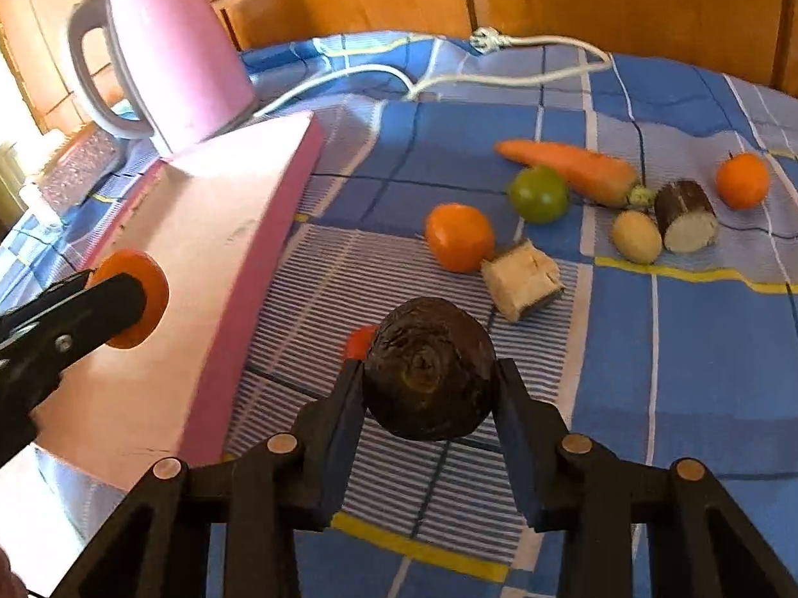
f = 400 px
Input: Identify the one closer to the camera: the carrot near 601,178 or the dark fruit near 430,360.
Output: The dark fruit
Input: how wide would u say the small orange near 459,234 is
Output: 0.035 meters
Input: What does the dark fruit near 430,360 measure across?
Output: 0.038 meters
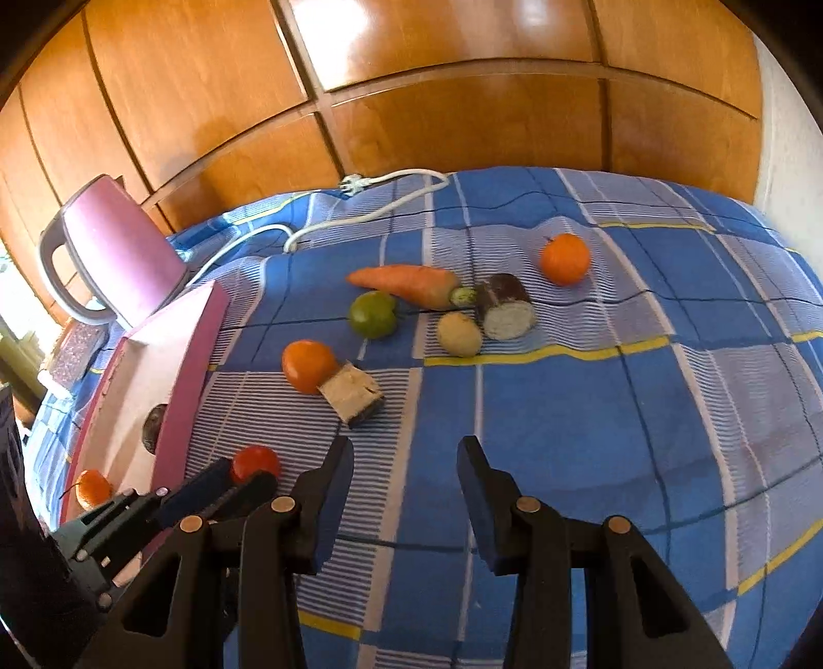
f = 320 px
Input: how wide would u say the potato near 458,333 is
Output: 0.027 meters
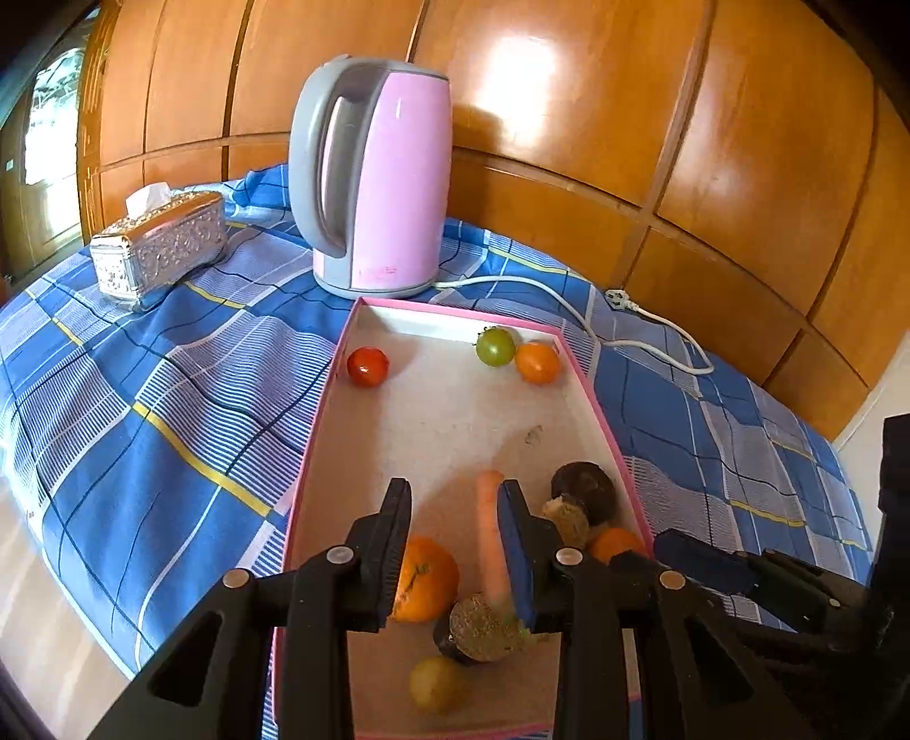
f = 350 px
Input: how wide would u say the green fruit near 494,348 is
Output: 0.033 meters
